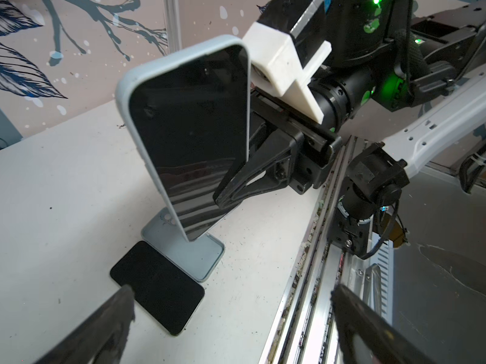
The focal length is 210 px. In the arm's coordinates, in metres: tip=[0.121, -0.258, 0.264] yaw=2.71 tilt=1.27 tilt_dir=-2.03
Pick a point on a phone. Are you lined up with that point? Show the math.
Phone: at (191, 142)
Where the gripper would land if lowered vertically: below the picture
Offset right in the picture ≈ -0.024 m
Offset up in the picture ≈ 0.065 m
Picture right, in the arm's axes = (cos(yaw), sin(yaw)) = (cos(2.71), sin(2.71)) = (-0.908, 0.418)
Picture up, in the arm's axes = (-sin(yaw), cos(yaw)) = (-0.418, -0.908)
Move = offset right × picture right + offset up × picture up = -0.024 × (-0.908, 0.418) + 0.065 × (-0.418, -0.908) = (-0.005, -0.069) m
Goal = tip + move = (0.121, -0.258) + (-0.005, -0.069) = (0.116, -0.327) m
Distance to move = √((-0.005)² + (-0.069)²) = 0.069 m
Lined up (within 0.02 m)? 0.069 ≥ 0.02, so no
